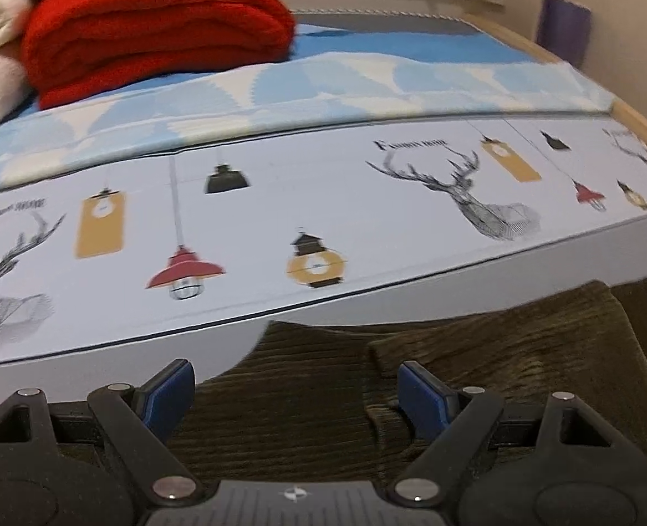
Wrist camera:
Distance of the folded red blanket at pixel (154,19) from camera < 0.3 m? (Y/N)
N
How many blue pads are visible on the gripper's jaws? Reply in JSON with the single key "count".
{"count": 2}
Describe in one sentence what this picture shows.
A black gripper with blue pads is close to a brown corduroy garment lying by a white panel printed with deer and lamps, with blue-patterned fabric and a folded red textile behind it.
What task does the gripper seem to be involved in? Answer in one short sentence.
It seems to be handling or folding a dark brown corduroy garment.
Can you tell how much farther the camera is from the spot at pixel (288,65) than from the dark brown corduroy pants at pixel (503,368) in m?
~0.454 m
